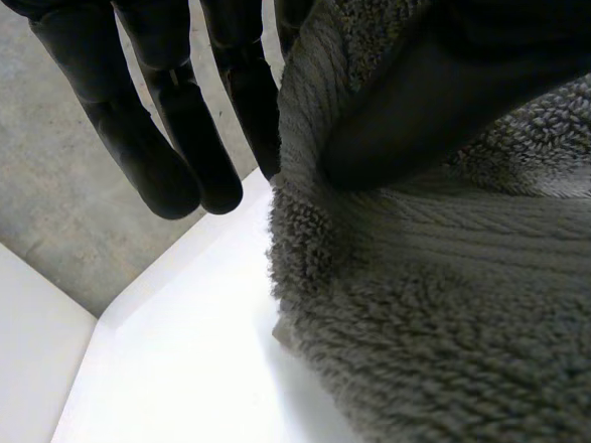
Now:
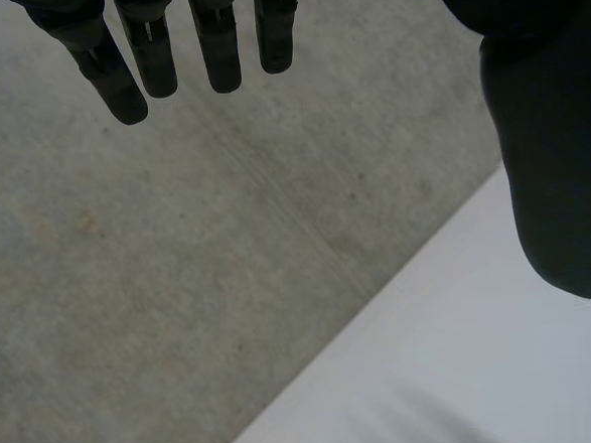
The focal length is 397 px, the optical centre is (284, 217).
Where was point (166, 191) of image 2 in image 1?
out of view
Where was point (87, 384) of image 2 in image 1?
[57, 138]
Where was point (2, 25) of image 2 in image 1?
out of view
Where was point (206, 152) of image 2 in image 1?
out of view
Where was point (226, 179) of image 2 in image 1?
out of view
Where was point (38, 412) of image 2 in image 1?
[7, 164]
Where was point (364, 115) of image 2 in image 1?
out of view
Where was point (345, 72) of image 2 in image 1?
out of view
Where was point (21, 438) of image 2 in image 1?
out of view
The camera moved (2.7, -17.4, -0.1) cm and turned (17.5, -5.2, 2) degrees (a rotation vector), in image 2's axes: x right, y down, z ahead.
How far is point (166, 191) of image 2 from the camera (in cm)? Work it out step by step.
Match in image 1: out of view, so can't triangulate
Estimated depth ≈ 62.8 cm
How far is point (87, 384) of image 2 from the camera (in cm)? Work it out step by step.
Match in image 1: (57, 138)
Lens distortion: small
With the camera's turn undone = (57, 138) rotated by (-17.5, 5.2, -2) degrees = (104, 268)
Disparity in y = 268 - 384 = -116 px
Pixels from centre = 268 - 217 = 51 px
Depth = (focal length · move down - pixels from centre · move ahead) / disparity = (397 · (-17.4) - 51 · (-0.1)) / (-116) = (-6907.8 - (-5.1)) / (-116) = -6902.7 / (-116) = 59.5 cm
